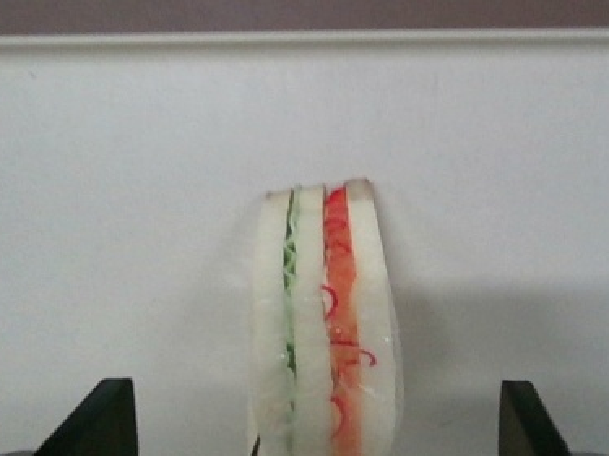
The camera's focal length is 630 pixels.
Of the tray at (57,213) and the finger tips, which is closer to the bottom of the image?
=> The finger tips.
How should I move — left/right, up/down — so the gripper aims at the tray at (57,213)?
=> Left: 12.0 centimeters and up: 2.4 centimeters.
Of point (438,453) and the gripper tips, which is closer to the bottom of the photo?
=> Point (438,453).
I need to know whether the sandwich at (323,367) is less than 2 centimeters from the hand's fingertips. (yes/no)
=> No.
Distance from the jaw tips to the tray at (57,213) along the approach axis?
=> 11.0 centimeters.
